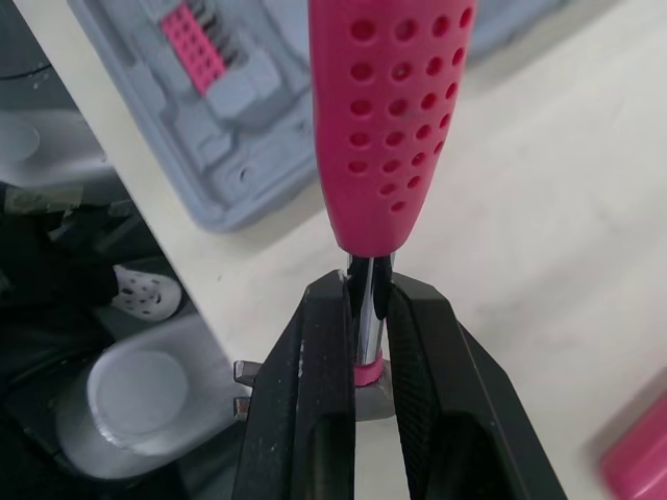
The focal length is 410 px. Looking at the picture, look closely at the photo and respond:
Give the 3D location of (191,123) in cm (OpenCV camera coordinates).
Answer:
(-6.6, -6.3, 19.4)

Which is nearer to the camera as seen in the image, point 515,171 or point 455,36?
point 455,36

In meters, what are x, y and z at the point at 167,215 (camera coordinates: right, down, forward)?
(-0.080, -0.020, 0.202)

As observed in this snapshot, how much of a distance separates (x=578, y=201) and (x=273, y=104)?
0.135 meters

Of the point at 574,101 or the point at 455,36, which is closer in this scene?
the point at 455,36

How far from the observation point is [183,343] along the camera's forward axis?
0.305 meters

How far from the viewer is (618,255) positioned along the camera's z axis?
0.158 metres

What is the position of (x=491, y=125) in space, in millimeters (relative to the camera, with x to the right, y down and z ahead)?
(68, -55, 172)

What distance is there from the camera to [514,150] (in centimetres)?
16.9

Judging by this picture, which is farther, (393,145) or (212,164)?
(212,164)

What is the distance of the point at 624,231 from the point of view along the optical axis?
157 millimetres

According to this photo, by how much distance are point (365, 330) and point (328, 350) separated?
0.104 feet

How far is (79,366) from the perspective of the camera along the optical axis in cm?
29.4

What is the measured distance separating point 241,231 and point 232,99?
60mm

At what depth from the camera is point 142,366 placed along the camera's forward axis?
0.281 m

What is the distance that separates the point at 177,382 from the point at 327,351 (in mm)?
253

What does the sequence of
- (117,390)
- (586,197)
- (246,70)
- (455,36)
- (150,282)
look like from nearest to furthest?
(455,36) < (586,197) < (246,70) < (117,390) < (150,282)

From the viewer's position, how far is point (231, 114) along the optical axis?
184mm

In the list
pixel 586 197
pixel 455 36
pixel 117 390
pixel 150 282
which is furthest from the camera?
pixel 150 282

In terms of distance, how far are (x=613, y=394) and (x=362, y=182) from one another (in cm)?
14.9

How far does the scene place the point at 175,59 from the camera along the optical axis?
0.647 ft

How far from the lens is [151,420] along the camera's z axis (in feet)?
0.892

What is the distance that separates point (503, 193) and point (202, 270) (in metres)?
0.139
